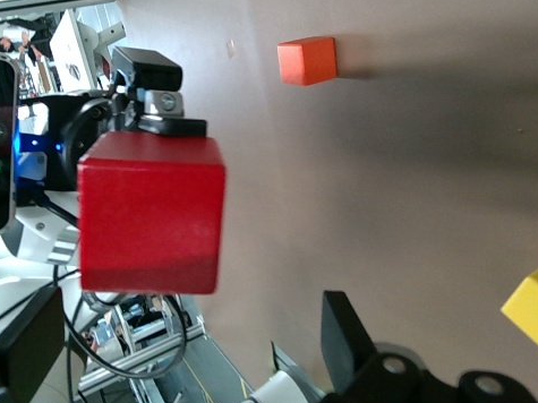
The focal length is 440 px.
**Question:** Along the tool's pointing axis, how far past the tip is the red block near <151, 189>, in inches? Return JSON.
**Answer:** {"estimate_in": 0.5}

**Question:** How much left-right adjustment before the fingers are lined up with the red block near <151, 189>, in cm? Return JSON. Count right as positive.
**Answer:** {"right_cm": -1.8}

